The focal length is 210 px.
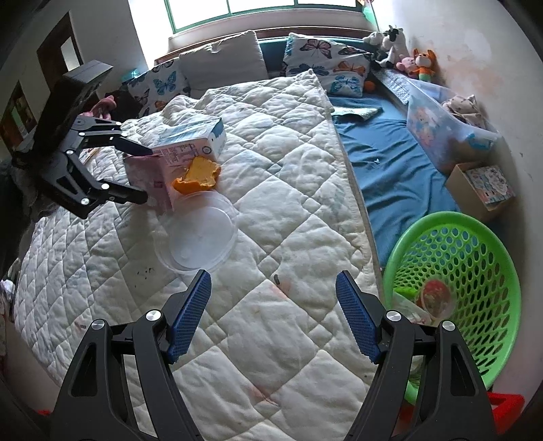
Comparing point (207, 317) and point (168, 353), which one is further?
point (207, 317)

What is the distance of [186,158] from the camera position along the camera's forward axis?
0.284 metres

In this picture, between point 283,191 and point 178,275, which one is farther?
point 283,191

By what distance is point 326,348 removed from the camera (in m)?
0.138

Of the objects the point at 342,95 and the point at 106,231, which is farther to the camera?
the point at 342,95

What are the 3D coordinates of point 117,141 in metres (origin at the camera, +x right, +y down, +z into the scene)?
(-0.189, -0.093, 0.190)

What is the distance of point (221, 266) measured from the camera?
0.192 meters

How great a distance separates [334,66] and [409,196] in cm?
104.4

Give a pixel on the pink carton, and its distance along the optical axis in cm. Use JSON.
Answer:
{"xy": [156, 176], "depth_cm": 21.2}

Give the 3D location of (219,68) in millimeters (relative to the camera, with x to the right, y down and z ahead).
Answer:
(-378, -1049, 1151)

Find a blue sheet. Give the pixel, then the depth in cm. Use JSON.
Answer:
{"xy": [390, 163], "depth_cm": 67.8}

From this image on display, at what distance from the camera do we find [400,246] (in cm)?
21.2

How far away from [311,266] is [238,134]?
252mm

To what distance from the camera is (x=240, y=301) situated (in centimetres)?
17.0

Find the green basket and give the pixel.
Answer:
(475, 257)

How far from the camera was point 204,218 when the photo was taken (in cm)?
22.8

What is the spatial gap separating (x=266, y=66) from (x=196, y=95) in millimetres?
566

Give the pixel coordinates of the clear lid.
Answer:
(197,233)

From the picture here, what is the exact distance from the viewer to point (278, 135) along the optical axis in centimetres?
30.6

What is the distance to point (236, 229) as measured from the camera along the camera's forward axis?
215 millimetres

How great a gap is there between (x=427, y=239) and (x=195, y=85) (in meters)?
1.666
